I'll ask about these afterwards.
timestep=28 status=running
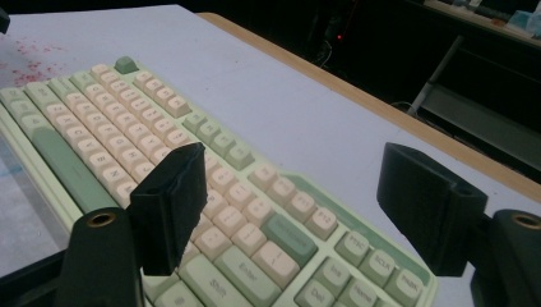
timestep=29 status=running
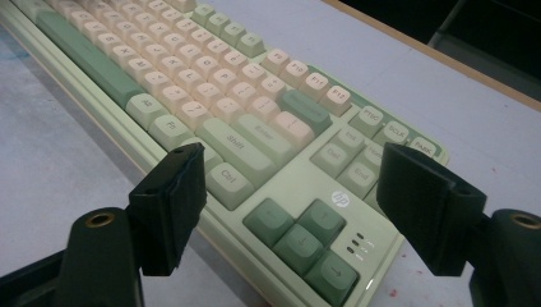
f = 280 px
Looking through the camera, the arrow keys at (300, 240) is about 13 cm away.
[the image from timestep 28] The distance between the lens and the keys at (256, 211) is 19 cm.
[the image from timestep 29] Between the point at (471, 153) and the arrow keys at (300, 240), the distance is 21 cm.
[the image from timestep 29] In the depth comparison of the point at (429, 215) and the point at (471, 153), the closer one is the point at (429, 215).
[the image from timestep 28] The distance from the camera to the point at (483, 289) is 6 cm.
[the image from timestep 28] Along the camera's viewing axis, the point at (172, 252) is 7 cm out.
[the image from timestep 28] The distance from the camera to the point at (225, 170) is 21 cm.
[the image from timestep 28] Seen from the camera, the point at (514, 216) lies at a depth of 6 cm.
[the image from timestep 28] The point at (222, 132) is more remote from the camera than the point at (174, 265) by 17 cm.
